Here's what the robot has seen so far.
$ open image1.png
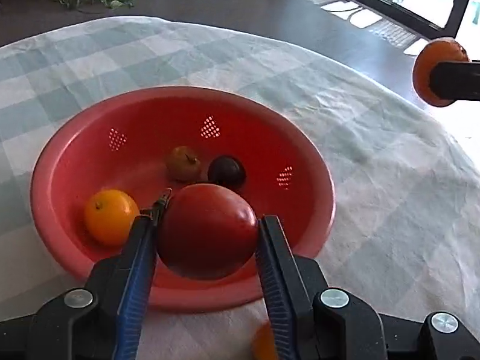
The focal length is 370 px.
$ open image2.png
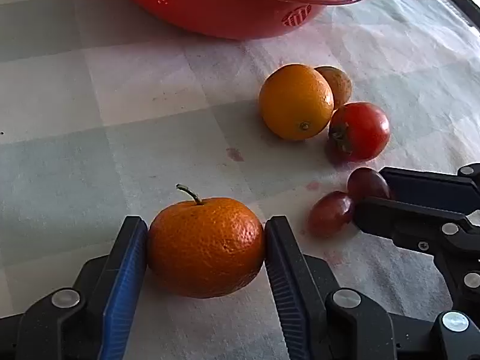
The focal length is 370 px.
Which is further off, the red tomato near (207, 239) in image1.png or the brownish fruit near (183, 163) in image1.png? brownish fruit
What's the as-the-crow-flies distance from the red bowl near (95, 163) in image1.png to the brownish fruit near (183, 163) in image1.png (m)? 0.070
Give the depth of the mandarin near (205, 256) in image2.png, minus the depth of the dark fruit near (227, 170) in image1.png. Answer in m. -0.187
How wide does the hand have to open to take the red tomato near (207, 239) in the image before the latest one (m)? 0.031
